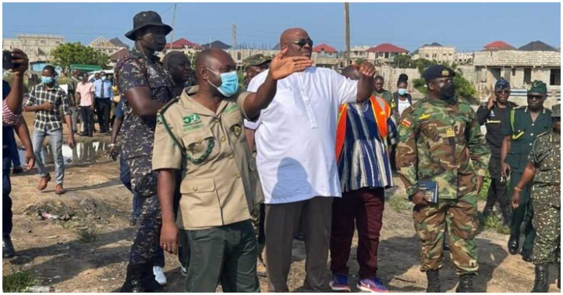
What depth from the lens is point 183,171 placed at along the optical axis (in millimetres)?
3277

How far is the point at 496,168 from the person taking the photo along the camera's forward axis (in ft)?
23.5

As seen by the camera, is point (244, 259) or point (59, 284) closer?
point (244, 259)

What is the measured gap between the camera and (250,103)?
3.25 metres

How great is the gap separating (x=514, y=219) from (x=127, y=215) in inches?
162

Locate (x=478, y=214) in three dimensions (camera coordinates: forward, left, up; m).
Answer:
(7.68, -2.39, -0.82)

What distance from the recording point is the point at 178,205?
3.87 meters

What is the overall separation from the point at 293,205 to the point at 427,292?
1.32m

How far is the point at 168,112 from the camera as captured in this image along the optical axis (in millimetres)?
3252

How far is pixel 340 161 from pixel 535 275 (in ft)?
6.24

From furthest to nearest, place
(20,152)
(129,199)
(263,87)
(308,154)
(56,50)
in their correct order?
(56,50)
(20,152)
(129,199)
(308,154)
(263,87)

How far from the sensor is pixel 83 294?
440cm

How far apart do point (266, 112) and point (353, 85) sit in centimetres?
63

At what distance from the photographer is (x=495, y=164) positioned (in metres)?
7.18

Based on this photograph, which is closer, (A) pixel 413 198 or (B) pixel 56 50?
(A) pixel 413 198

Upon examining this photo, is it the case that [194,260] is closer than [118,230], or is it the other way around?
[194,260]

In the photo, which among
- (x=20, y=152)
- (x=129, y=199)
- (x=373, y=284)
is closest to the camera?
(x=373, y=284)

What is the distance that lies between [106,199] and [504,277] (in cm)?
458

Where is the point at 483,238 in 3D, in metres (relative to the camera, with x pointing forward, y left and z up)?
(6.78, -2.16, -0.97)

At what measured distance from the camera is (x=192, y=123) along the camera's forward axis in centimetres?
319

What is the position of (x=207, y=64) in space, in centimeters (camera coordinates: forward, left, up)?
(323, 38, 43)

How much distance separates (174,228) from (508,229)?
16.5 ft

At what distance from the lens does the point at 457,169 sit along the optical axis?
4578mm
